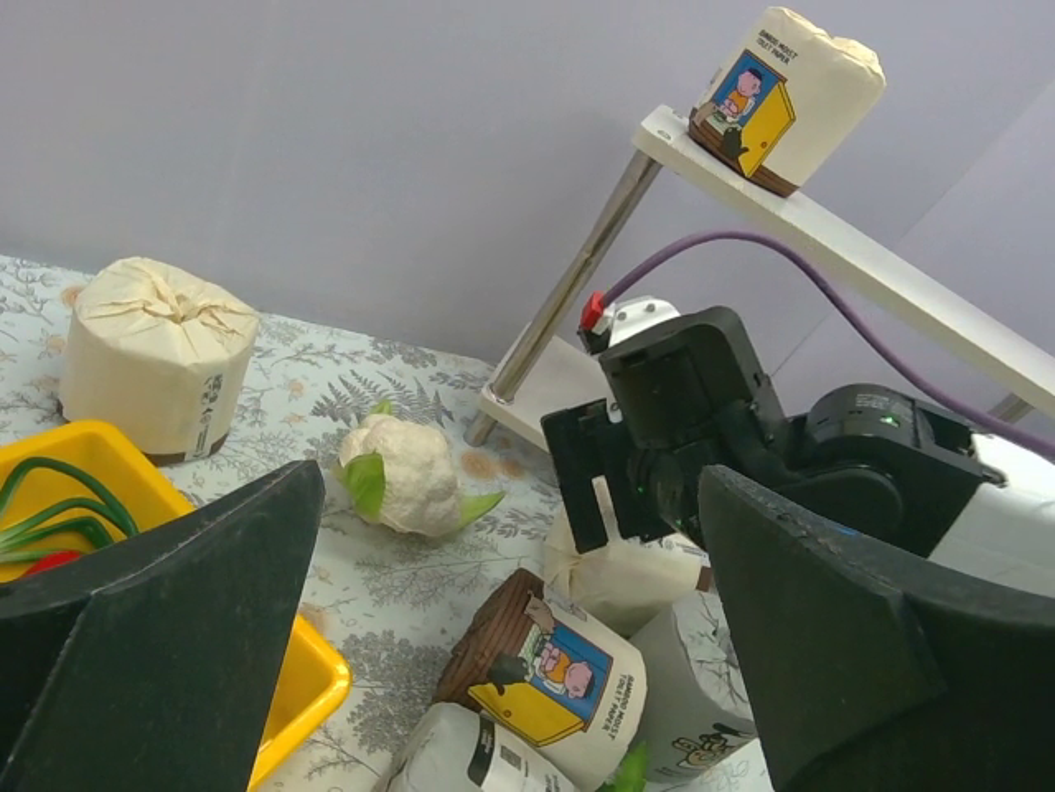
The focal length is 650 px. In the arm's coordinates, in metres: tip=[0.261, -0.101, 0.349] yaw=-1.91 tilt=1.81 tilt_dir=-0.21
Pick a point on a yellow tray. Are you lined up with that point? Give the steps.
Yellow tray: pixel (314, 688)
Spot straight below the gripper: below the picture
Offset right in the picture ≈ 0.017 m
Offset up in the picture ≈ 0.100 m
Picture right, in the arm's axes = (cos(yaw), sin(yaw)) = (cos(-1.91), sin(-1.91)) = (-0.333, -0.943)
Picture up, in the arm's axes = (-sin(yaw), cos(yaw)) = (0.943, -0.333)
Move = offset right * picture right + offset up * picture up = 0.017 * (-0.333, -0.943) + 0.100 * (0.943, -0.333) = (0.089, -0.049) m
Goal = tip + move = (0.261, -0.101) + (0.089, -0.049) = (0.350, -0.150) m
Length of the move = sqrt(0.089^2 + (-0.049)^2) = 0.102 m
Lined up (within 0.02 m)? 0.102 >= 0.02, so no
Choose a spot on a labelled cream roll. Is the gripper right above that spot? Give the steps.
Labelled cream roll: pixel (159, 345)
Spot straight below the gripper: below the picture
Offset right in the picture ≈ -0.155 m
Offset up in the picture ≈ 0.255 m
Picture right, in the arm's axes = (cos(yaw), sin(yaw)) = (cos(-1.91), sin(-1.91)) = (-0.333, -0.943)
Picture up, in the arm's axes = (-sin(yaw), cos(yaw)) = (0.943, -0.333)
Move = offset right * picture right + offset up * picture up = -0.155 * (-0.333, -0.943) + 0.255 * (0.943, -0.333) = (0.292, 0.061) m
Goal = tip + move = (0.261, -0.101) + (0.292, 0.061) = (0.553, -0.040) m
Length of the move = sqrt(0.292^2 + 0.061^2) = 0.298 m
Lined up (within 0.02 m)? 0.298 >= 0.02, so no
